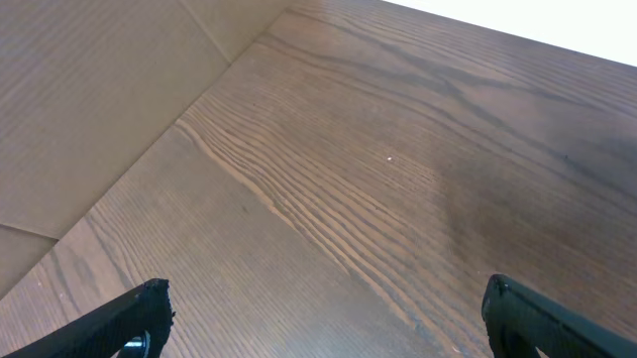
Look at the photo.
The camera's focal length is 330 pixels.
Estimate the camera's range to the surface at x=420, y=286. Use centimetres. 30.8
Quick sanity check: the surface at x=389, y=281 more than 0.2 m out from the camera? yes
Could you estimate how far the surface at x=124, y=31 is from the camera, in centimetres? 42.8
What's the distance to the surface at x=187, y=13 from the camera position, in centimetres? 47.2
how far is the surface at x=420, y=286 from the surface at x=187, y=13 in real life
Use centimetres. 47.5
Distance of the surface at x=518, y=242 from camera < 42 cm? yes
